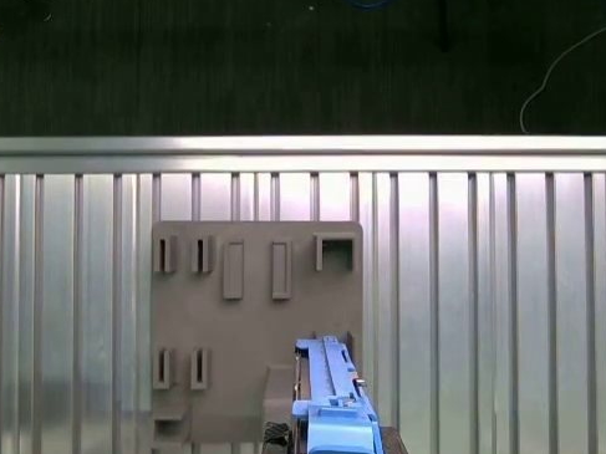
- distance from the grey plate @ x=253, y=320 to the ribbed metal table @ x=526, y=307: 27.6 centimetres
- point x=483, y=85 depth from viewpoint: 133.2 centimetres
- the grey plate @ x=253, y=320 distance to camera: 47.7 centimetres
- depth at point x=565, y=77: 133.9 centimetres
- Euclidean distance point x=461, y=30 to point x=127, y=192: 115.2 centimetres
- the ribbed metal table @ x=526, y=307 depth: 49.4 centimetres
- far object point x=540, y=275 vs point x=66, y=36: point x=66, y=36
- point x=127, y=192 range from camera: 49.3 centimetres
